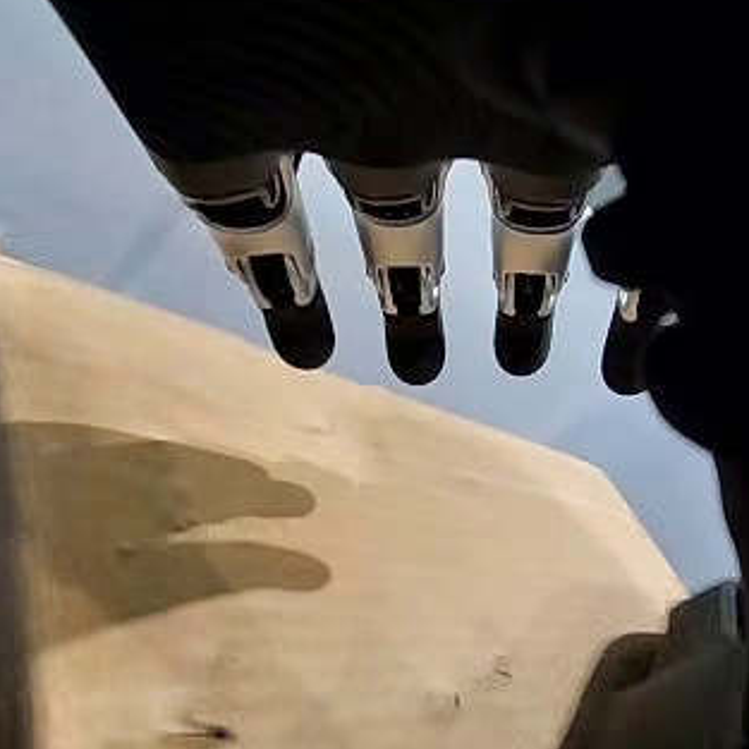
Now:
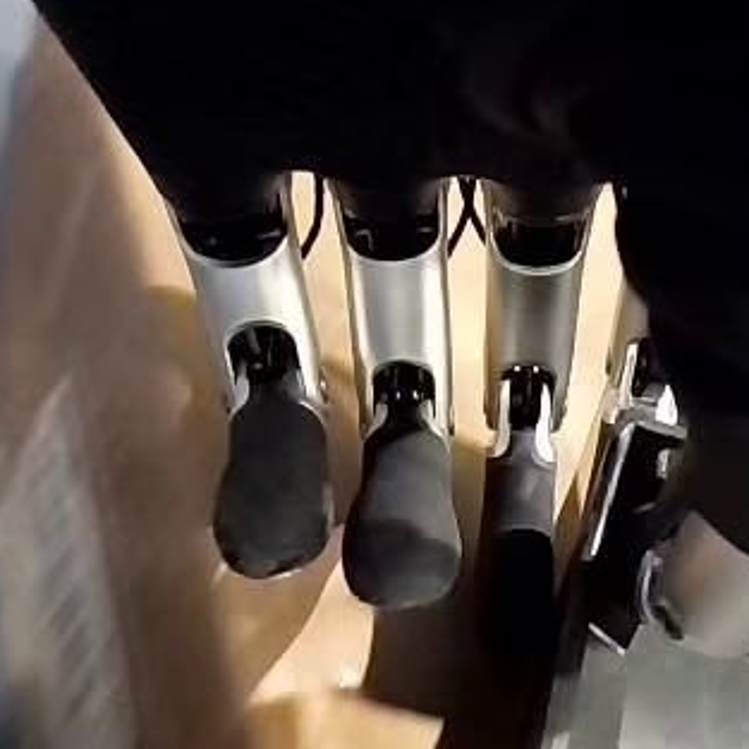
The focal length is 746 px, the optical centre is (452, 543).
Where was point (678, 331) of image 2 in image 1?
on the gripper
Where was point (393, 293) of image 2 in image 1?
moved
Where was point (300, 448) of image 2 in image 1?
moved
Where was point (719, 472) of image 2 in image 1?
on the gripper
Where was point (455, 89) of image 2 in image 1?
on the gripper
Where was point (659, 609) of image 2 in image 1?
on the gripper
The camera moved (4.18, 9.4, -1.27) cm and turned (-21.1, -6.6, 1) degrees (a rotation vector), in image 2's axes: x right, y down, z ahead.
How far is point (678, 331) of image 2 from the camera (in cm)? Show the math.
Same point in image 1: it moves with the camera, so can't triangulate
Depth ≈ 6.6 cm
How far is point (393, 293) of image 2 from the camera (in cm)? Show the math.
Same point in image 1: it moved, so can't triangulate
Depth ≈ 12.4 cm
